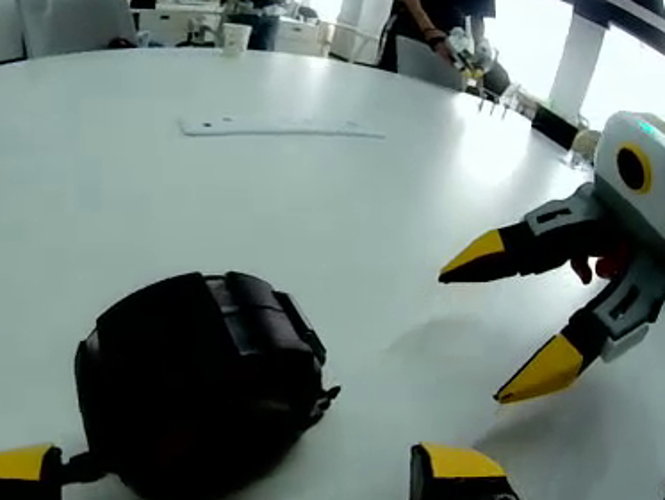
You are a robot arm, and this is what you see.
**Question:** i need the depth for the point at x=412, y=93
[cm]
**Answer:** 104.8 cm

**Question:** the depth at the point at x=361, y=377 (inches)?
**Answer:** 8.3 in

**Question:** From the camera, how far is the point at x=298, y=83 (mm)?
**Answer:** 743 mm

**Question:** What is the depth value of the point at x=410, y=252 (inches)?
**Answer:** 13.0 in

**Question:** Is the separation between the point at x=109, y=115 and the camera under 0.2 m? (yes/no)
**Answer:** no

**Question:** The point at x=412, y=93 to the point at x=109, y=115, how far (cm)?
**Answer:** 88.2 cm

